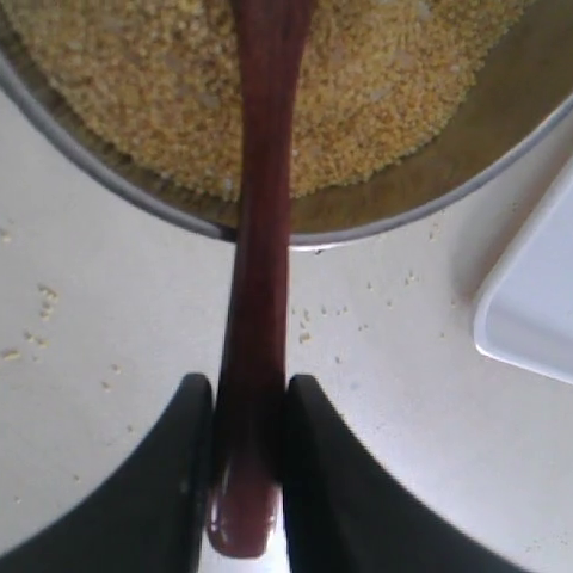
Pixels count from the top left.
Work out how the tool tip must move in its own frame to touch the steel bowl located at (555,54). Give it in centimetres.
6.3 cm to the right; 6.9 cm up; 2.6 cm forward.
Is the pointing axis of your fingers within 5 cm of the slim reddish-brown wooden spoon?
No.
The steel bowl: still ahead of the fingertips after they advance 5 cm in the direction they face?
No.
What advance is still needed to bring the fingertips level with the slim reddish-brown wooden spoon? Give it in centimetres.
0.6 cm.
